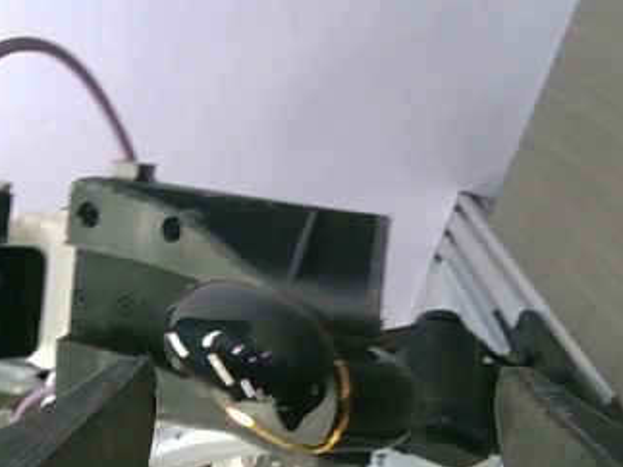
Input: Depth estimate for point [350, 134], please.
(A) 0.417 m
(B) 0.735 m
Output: B
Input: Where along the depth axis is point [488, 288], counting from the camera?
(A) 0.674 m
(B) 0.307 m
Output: A
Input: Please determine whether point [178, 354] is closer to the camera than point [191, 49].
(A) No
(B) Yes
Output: B
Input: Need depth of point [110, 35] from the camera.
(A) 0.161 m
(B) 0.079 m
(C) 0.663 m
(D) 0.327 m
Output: C
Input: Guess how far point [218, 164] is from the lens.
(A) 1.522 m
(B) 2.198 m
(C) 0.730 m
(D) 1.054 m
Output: C
